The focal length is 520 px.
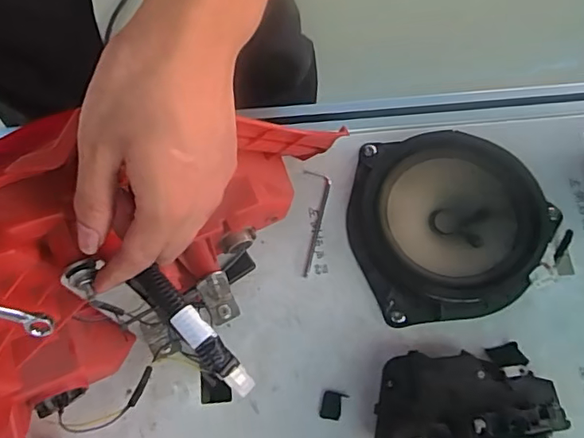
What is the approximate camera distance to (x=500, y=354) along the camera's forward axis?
446mm

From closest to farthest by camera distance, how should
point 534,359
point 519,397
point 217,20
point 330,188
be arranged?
point 217,20 → point 519,397 → point 534,359 → point 330,188

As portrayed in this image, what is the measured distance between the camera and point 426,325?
450mm

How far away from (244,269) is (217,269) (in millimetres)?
68

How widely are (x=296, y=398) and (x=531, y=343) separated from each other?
0.207 m

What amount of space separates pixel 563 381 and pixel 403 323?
13.8 cm

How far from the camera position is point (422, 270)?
449 millimetres

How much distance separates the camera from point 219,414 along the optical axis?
1.393ft

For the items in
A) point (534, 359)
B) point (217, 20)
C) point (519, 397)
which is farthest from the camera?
point (534, 359)

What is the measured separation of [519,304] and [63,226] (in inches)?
14.94

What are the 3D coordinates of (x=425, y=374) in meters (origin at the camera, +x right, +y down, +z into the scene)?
(0.105, 0.123, 0.410)

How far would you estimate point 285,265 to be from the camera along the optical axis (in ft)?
1.560

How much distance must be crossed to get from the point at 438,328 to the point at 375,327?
0.174 feet

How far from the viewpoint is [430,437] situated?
0.353 m

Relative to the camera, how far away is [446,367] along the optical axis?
413mm

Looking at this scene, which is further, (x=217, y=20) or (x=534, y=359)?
(x=534, y=359)

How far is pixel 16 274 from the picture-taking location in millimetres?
280

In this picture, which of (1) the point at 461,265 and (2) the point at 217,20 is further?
(1) the point at 461,265

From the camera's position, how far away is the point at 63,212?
0.925 feet

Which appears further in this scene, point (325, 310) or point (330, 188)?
point (330, 188)

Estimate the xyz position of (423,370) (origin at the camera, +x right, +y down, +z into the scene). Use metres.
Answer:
(0.104, 0.120, 0.411)

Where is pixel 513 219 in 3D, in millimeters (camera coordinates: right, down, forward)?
(198, 0, 470)

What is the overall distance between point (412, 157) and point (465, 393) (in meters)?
0.214
